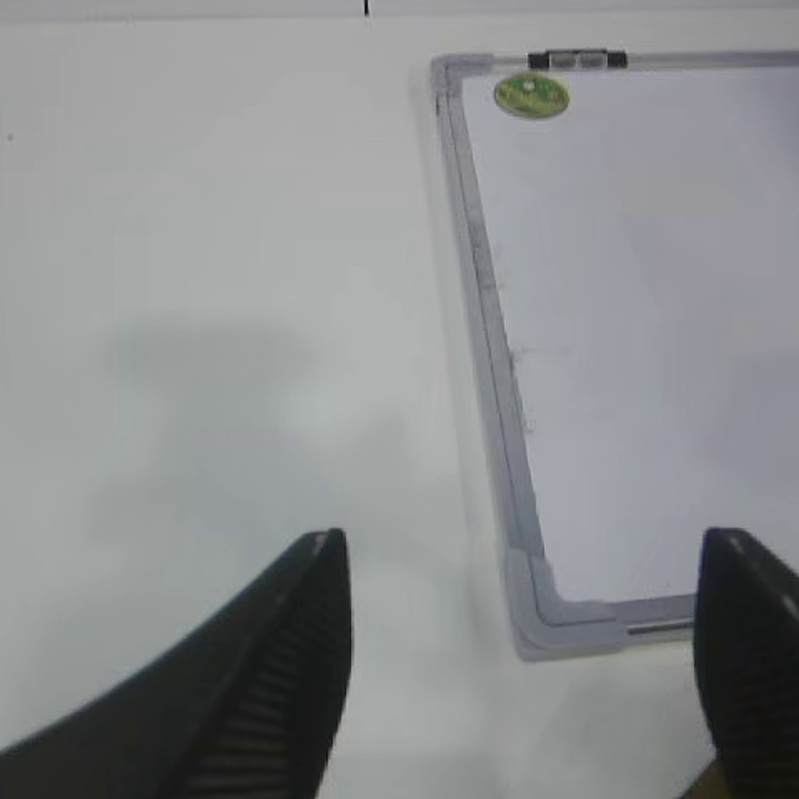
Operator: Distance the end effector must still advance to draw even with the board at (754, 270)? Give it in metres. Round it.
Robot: The board at (754, 270): 0.39m.
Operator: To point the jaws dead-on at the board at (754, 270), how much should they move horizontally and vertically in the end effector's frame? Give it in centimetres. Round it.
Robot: You'd move 14cm to the right and 5cm down.
